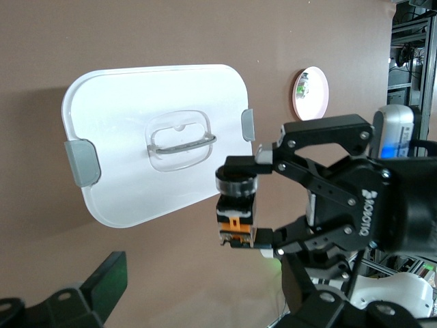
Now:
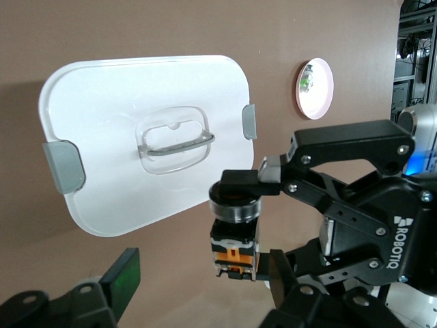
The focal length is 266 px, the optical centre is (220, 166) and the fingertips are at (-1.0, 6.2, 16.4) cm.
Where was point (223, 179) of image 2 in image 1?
[227, 162]
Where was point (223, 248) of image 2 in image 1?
[226, 218]
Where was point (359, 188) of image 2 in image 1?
[335, 168]
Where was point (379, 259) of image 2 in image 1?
[352, 226]
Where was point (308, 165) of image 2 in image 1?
[293, 148]
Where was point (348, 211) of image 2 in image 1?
[325, 185]
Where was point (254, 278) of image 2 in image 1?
[252, 246]
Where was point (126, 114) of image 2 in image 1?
[137, 117]
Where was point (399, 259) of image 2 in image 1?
[369, 227]
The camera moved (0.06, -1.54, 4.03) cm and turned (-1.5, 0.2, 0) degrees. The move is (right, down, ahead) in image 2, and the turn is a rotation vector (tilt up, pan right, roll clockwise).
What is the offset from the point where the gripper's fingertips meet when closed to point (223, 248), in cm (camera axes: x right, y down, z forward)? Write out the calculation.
Match in image 1: (226, 218)
Lens distortion: small
With the camera's turn undone = (226, 218) rotated by (1.5, -0.2, 0) degrees = (225, 211)
Disparity in y = 211 - 248 = -37 px
Pixels from centre = 211 - 166 = 45 px
Depth = (focal length * move down - pixels from centre * move ahead) / disparity = (266 * (-1.54) - 45 * 4.03) / (-37) = (-409.64 - 181.35) / (-37) = -590.99 / (-37) = 16.0 cm
Right of the camera = (x - centre x) * depth / focal length = (223 - 220) * 16.0 / 266 = 0.2 cm
Down from the camera = (y - centre y) * depth / focal length = (248 - 166) * 16.0 / 266 = 4.9 cm
From the fingertips = (right, down, depth) - fingertips = (0.2, 4.9, 16.0) - (-1.0, 6.2, 16.4) = (1.2, -1.3, -0.4) cm
Between the fingers? maybe
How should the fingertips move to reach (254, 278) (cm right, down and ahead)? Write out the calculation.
Match in image 1: (252, 246)
Lens distortion: small
With the camera's turn undone = (252, 246) rotated by (1.5, -0.2, 0) degrees = (251, 238)
Disparity in y = 238 - 278 = -40 px
Pixels from centre = 238 - 166 = 72 px
Depth = (focal length * move down - pixels from centre * move ahead) / disparity = (266 * (-1.54) - 72 * 4.03) / (-40) = (-409.64 - 290.16) / (-40) = -699.8 / (-40) = 17.5 cm
Right of the camera = (x - centre x) * depth / focal length = (254 - 220) * 17.5 / 266 = 2.2 cm
Down from the camera = (y - centre y) * depth / focal length = (278 - 166) * 17.5 / 266 = 7.4 cm
From the fingertips = (right, down, depth) - fingertips = (2.2, 7.4, 17.5) - (-1.0, 6.2, 16.4) = (3.2, 1.2, 1.1) cm
Between the fingers? maybe
